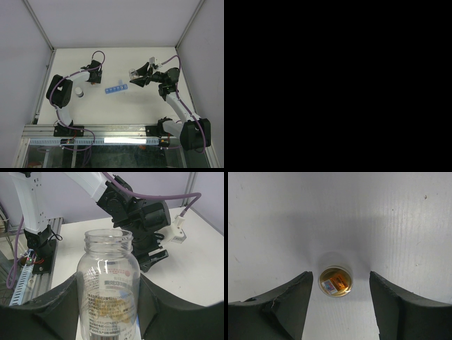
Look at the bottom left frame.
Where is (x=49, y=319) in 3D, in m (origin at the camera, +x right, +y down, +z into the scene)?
(-0.027, 0.028, 0.065)

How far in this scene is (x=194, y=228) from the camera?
682mm

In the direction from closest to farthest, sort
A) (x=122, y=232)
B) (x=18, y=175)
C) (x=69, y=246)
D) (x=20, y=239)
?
(x=122, y=232) → (x=18, y=175) → (x=69, y=246) → (x=20, y=239)

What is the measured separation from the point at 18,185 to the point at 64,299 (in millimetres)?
433

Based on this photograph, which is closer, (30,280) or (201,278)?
(201,278)

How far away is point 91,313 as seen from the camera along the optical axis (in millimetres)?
109

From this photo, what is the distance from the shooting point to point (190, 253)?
0.568 metres

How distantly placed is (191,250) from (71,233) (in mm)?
534

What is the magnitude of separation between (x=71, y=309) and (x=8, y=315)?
0.200 feet

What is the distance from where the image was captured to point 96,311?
10.7cm

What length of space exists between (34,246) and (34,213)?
0.459 feet

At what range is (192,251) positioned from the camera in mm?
572

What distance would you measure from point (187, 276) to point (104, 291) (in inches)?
18.24

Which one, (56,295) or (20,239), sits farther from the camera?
(20,239)

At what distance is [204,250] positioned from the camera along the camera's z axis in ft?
1.882

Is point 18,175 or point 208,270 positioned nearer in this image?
point 18,175

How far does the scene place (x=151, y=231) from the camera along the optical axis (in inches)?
14.23

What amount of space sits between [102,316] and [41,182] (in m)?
0.447

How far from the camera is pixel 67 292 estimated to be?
92mm

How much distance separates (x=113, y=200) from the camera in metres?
0.321

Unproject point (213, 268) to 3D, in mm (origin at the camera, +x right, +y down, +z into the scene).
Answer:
(347, 44, 505)

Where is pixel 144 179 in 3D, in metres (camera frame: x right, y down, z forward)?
(0.171, -0.400, 0.779)

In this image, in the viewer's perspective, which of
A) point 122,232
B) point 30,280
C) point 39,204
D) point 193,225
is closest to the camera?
point 122,232
